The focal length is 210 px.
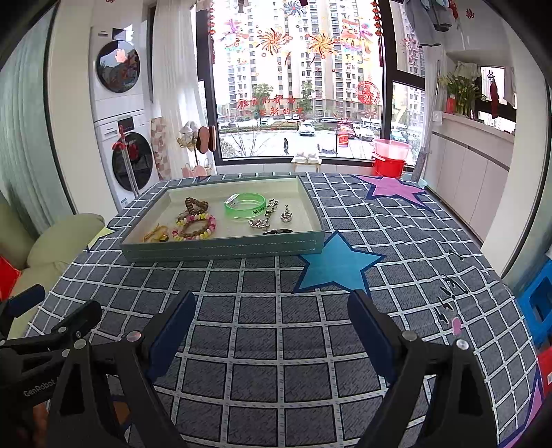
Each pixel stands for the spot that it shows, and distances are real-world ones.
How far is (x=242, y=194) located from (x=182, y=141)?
66.57 inches

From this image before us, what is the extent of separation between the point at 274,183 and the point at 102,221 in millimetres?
609

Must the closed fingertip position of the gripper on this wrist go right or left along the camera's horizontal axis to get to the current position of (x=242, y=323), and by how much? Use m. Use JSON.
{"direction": "left", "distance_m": 0.028}

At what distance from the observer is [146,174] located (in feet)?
5.21

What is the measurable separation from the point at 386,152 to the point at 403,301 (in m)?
1.83

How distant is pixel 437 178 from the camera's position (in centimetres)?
150.7

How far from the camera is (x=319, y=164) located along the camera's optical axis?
6.047 ft

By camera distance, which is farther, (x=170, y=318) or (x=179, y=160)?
(x=179, y=160)

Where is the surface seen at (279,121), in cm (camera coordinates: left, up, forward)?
(-9.2, 112.5, 189.1)

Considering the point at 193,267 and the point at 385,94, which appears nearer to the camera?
the point at 193,267

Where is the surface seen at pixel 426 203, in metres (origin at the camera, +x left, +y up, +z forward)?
(-0.365, 0.075, 0.395)

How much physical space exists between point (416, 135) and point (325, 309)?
238.5 cm

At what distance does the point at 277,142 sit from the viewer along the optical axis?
201.7 centimetres

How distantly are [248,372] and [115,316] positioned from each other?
17.2 centimetres

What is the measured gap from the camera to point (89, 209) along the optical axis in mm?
784

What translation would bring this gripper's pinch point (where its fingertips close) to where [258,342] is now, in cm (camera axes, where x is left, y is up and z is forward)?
(1.2, -6.1, 4.6)

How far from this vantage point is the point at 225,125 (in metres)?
1.95

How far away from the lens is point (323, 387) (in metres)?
0.14

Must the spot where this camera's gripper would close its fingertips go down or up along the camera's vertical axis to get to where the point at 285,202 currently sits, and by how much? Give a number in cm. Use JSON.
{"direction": "up", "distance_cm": 9.9}

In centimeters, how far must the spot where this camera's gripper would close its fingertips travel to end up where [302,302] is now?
9.4

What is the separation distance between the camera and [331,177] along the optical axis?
1.654 feet

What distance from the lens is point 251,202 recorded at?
0.40m

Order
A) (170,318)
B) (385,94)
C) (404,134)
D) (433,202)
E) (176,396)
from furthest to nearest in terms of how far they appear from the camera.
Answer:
(404,134)
(385,94)
(433,202)
(176,396)
(170,318)

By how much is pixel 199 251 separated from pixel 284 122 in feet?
6.56

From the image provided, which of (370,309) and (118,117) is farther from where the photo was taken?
(118,117)

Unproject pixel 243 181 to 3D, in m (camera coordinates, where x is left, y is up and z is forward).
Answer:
(0.055, 0.112, 0.429)

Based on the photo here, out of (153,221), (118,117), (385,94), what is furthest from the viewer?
(385,94)
